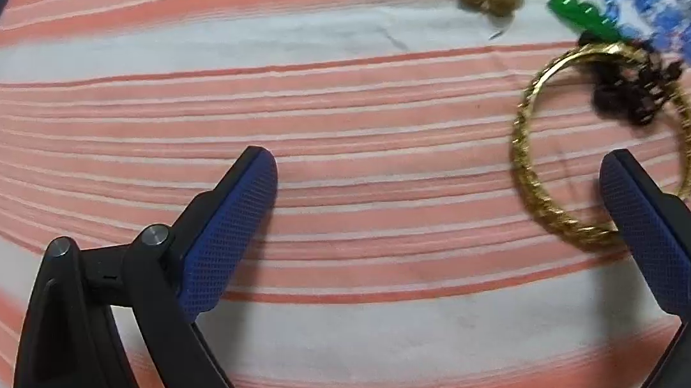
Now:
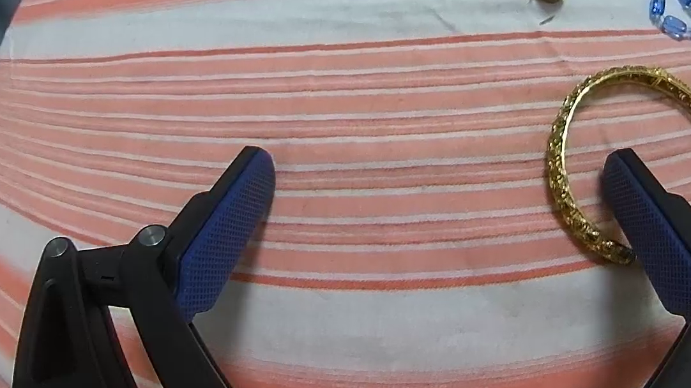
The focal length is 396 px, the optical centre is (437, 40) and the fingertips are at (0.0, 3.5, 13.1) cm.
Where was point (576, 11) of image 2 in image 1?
[527, 24]
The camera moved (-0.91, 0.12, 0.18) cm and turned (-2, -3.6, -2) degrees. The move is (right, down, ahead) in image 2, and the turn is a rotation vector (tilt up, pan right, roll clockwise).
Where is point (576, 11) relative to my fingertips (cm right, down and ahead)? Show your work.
Same point in image 1: (527, 24)
Lens distortion: too large to triangulate
Estimated depth: about 14.4 cm
Right of the camera: about 5.3 cm
Down from the camera: about -1.1 cm
Offset = (right, down, depth) - fingertips = (5.3, -1.1, 14.4) - (0.0, 3.5, 13.1) = (5.3, -4.6, 1.3) cm
Would the fingertips close on that exact spot? no
